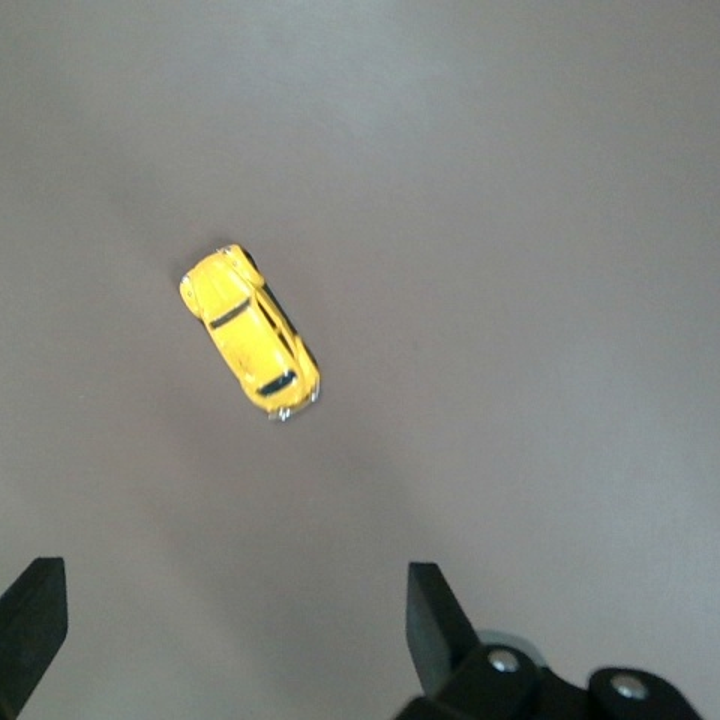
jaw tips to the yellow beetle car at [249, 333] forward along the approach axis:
17.7 cm
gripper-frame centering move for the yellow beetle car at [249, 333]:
left 0.5 cm / up 5.6 cm
